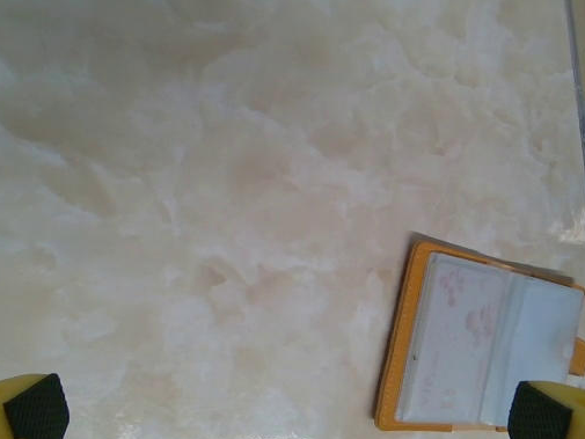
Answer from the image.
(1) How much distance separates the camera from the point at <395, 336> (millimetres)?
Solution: 242
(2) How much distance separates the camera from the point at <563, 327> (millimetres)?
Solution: 296
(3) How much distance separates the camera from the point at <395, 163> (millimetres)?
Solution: 245
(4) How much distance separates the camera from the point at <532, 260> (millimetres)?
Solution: 300
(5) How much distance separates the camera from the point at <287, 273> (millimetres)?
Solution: 218
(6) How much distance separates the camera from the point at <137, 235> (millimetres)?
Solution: 185
